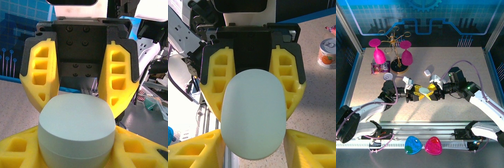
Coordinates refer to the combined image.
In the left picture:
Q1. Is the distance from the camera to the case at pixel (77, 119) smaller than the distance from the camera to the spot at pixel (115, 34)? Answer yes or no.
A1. yes

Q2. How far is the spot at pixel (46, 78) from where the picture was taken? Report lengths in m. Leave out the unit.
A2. 0.102

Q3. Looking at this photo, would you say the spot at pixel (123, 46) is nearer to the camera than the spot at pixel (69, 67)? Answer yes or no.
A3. yes

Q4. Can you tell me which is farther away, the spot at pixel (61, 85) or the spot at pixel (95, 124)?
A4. spot at pixel (61, 85)

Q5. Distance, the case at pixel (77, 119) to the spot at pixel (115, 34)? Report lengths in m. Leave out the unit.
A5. 0.085

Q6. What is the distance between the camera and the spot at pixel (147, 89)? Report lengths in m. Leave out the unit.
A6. 0.973

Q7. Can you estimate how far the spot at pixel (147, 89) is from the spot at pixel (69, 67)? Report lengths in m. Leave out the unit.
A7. 0.932

